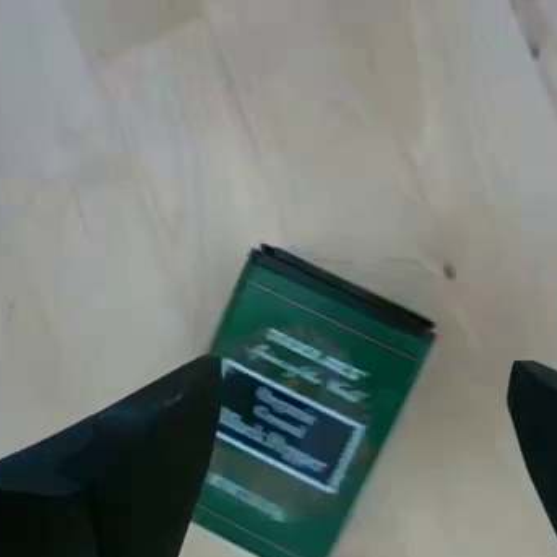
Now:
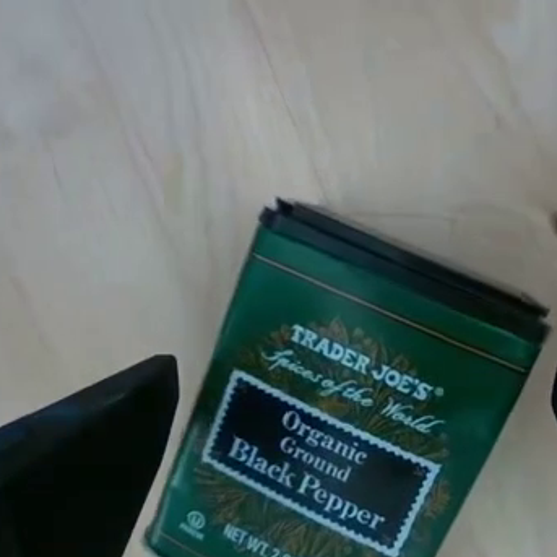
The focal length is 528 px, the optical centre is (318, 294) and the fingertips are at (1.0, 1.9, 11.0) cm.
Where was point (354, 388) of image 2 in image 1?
[309, 372]
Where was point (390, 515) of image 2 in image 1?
[330, 462]
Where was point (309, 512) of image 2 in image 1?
[274, 461]
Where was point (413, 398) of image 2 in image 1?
[348, 379]
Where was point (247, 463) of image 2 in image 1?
[232, 426]
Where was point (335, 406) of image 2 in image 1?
[295, 385]
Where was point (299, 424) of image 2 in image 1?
[270, 397]
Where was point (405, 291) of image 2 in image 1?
[346, 308]
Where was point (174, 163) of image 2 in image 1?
[177, 213]
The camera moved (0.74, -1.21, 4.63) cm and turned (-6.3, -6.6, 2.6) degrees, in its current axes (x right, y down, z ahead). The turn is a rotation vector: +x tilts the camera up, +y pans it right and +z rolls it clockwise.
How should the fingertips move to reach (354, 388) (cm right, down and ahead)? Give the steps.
Match in image 1: (309, 372)
Lens distortion: small
Without the rotation = (309, 372) rotated by (6.3, 6.6, -2.6) degrees = (372, 313)
Disparity in y = 313 - 388 = -75 px
Pixels from centre = 313 - 294 = 19 px
Depth = (focal length * move down - pixels from centre * move ahead) / disparity = (528 * (-1.21) - 19 * 4.63) / (-75) = (-638.88 - 87.97) / (-75) = -726.85 / (-75) = 9.7 cm
Right of the camera = (x - centre x) * depth / focal length = (354 - 318) * 9.7 / 528 = 0.7 cm
Down from the camera = (y - centre y) * depth / focal length = (388 - 294) * 9.7 / 528 = 1.7 cm
Offset = (right, down, depth) - fingertips = (0.7, 1.7, 9.7) - (1.0, 1.9, 11.0) = (-0.3, -0.2, -1.3) cm
Between the fingers? yes
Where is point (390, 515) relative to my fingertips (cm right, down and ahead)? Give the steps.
Match in image 1: (330, 462)
Lens distortion: small
Without the rotation = (330, 462) rotated by (6.3, 6.6, -2.6) degrees = (396, 399)
Disparity in y = 399 - 515 = -116 px
Pixels from centre = 399 - 294 = 105 px
Depth = (focal length * move down - pixels from centre * move ahead) / disparity = (528 * (-1.21) - 105 * 4.63) / (-116) = (-638.88 - 486.15) / (-116) = -1125.03 / (-116) = 9.7 cm
Right of the camera = (x - centre x) * depth / focal length = (390 - 318) * 9.7 / 528 = 1.3 cm
Down from the camera = (y - centre y) * depth / focal length = (515 - 294) * 9.7 / 528 = 4.1 cm
Offset = (right, down, depth) - fingertips = (1.3, 4.1, 9.7) - (1.0, 1.9, 11.0) = (0.3, 2.2, -1.3) cm
Between the fingers? maybe
